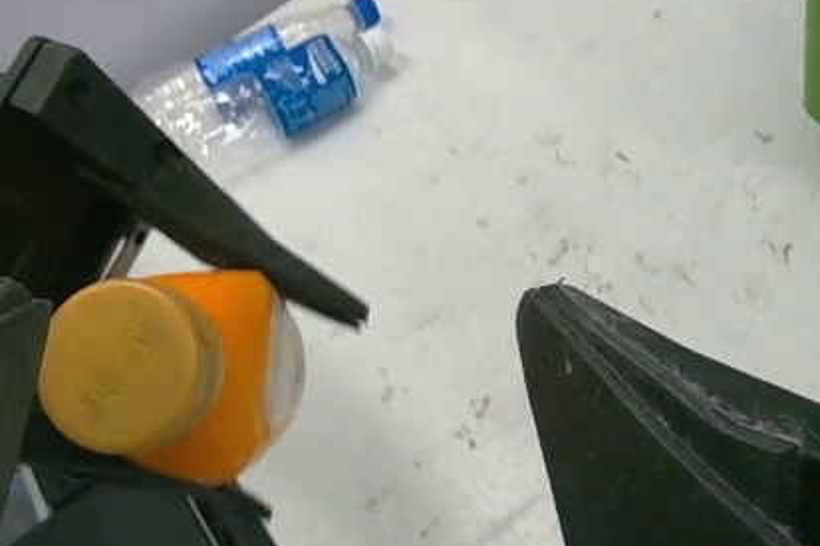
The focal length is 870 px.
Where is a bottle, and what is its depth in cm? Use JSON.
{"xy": [169, 370], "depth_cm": 18.8}
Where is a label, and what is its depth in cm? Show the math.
Pixel: (310, 92)
Edge pixels: (271, 104), (345, 66)
Apparent span = √((345 − 271)² + (104 − 66)²) = 83 px
True span ≈ 6.8 cm
Depth = focal length × true span / apparent span = 870 × 6.8 / 83 = 71.3 cm
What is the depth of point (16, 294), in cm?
13.9
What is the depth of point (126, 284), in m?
0.19
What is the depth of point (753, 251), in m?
0.53
